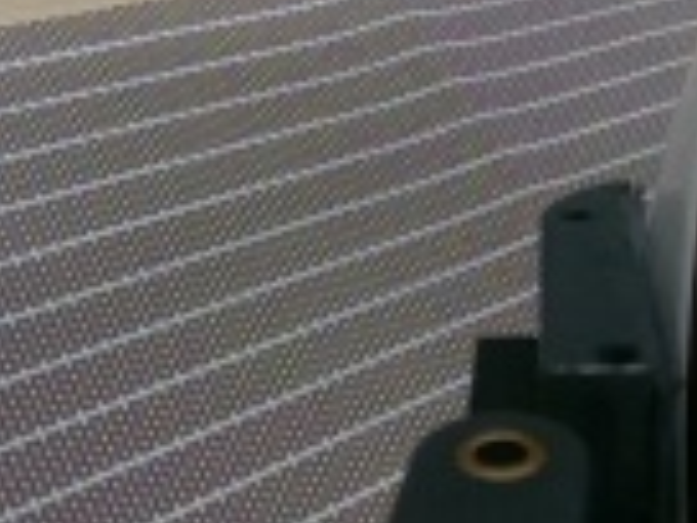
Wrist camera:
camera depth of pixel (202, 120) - 283 millimetres.
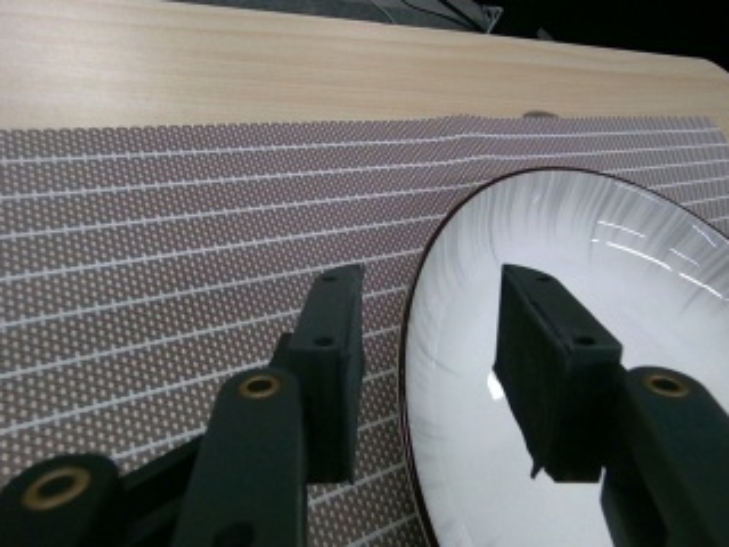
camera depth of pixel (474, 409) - 151 millimetres.
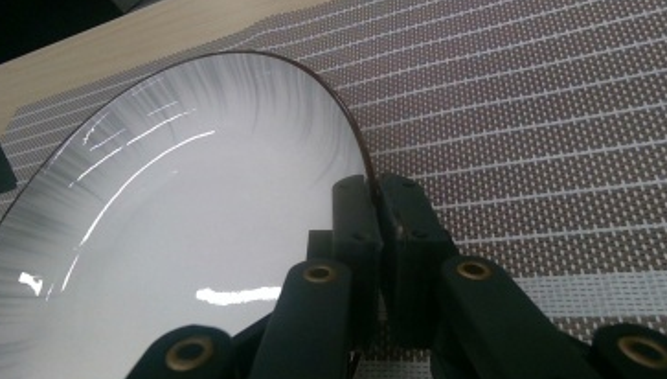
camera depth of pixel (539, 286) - 116 millimetres.
